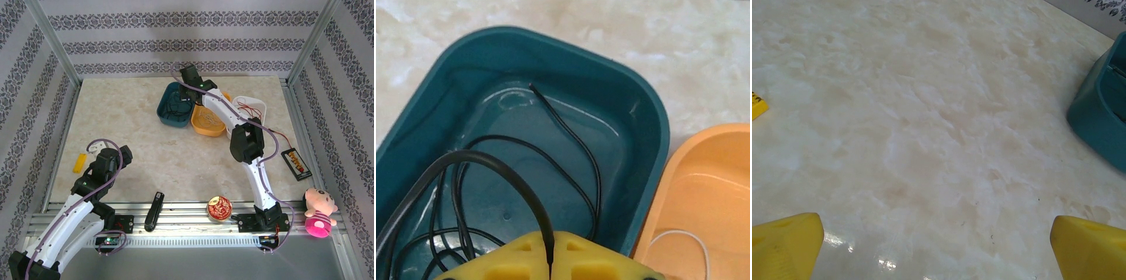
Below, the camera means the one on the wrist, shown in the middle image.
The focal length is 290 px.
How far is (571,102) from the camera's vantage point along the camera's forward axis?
245 millimetres

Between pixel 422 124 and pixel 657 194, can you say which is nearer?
pixel 657 194

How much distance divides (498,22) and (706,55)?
197 mm

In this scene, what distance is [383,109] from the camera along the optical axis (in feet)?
0.845

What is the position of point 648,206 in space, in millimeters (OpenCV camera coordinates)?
(47, 37, 164)

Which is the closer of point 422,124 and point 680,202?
point 422,124

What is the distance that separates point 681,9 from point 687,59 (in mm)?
54

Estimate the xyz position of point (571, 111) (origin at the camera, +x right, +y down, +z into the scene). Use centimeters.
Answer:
(0.7, -2.4, 24.6)

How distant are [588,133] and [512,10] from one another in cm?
14.9

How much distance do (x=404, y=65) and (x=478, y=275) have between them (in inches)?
10.54

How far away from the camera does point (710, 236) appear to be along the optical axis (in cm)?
21.7

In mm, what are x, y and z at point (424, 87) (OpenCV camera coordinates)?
(-93, -35, 189)

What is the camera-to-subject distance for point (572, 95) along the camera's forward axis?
240 mm

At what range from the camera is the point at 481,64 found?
0.220m

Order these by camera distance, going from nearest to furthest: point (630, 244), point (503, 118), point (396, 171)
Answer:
point (630, 244)
point (396, 171)
point (503, 118)

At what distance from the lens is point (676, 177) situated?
225 mm

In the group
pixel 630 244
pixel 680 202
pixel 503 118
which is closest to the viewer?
pixel 630 244

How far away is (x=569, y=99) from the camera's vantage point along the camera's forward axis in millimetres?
244

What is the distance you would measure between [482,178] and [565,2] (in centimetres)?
18.8

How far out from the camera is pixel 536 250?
0.252ft

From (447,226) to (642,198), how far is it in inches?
6.02

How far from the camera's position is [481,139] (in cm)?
24.3

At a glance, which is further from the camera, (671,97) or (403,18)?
(403,18)
